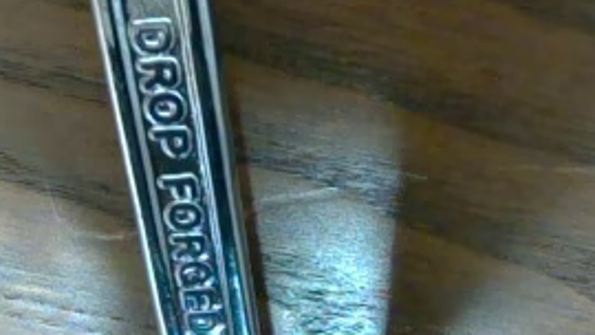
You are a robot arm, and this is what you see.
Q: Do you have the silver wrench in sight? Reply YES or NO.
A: YES
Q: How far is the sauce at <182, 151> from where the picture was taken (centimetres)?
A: I can't find the sauce in this picture.
